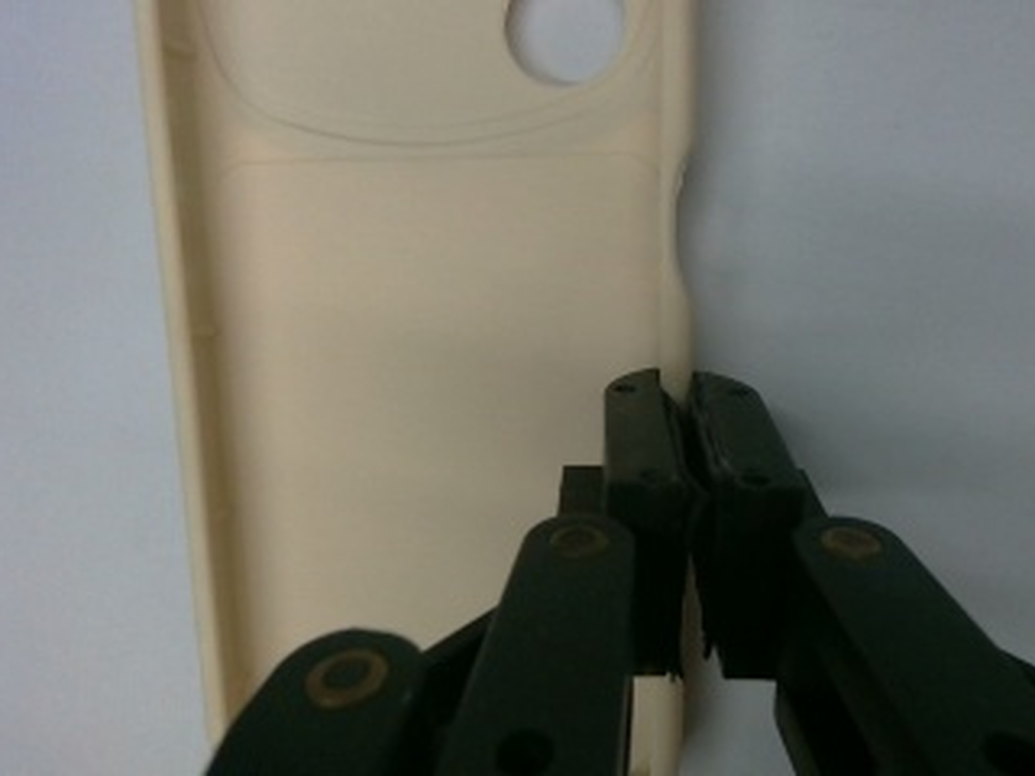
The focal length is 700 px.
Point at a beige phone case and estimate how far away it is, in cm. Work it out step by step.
Pixel: (415, 202)
Opposite edges: (176, 366), (687, 366)
Apparent size = 687 - 176 = 511 px
Physical size ≈ 7.8 cm
Distance = focal length × physical size / apparent size = 700 × 7.8 / 511 = 10.7 cm
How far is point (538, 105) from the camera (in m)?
0.092
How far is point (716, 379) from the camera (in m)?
0.094
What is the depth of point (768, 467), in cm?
7.3
